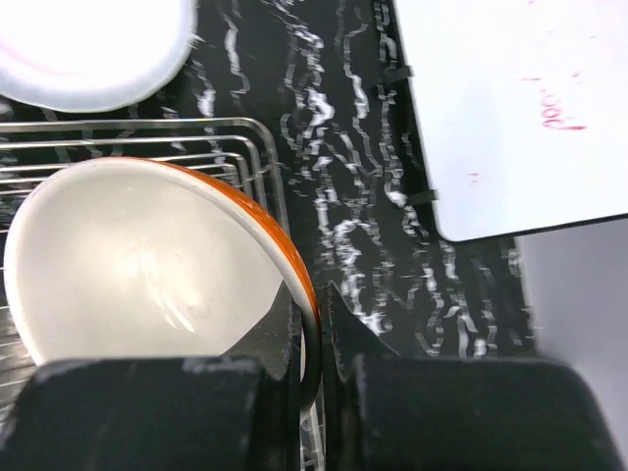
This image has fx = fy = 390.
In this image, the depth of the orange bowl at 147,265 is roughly 158 millimetres.
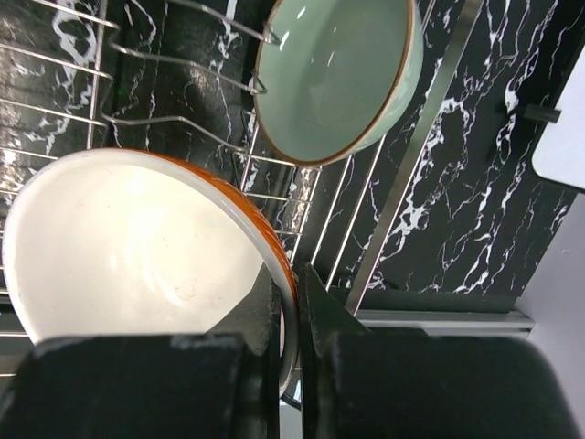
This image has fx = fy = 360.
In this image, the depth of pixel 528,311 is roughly 558 millimetres.
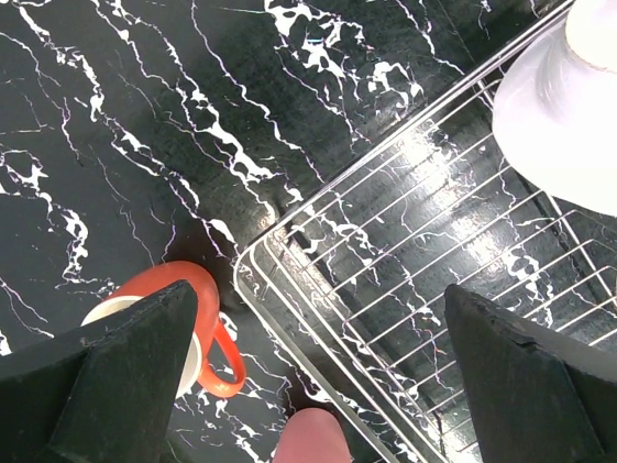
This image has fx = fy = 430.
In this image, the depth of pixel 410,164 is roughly 350 millimetres.
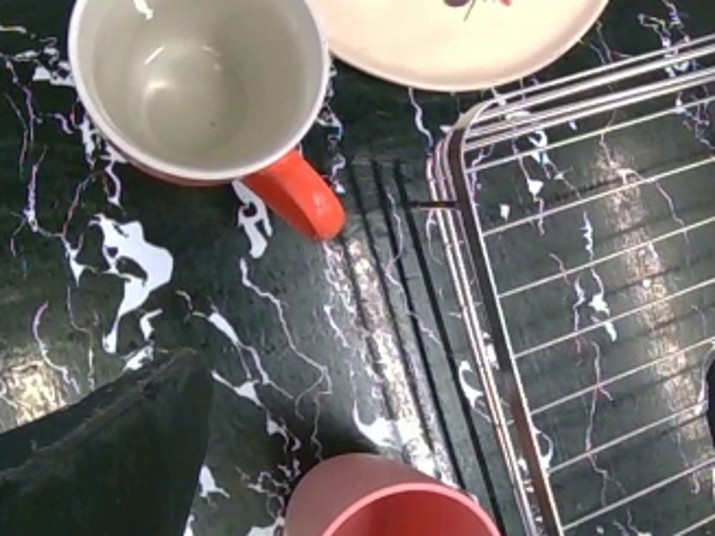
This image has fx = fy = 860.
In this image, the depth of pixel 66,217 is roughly 376 millimetres.
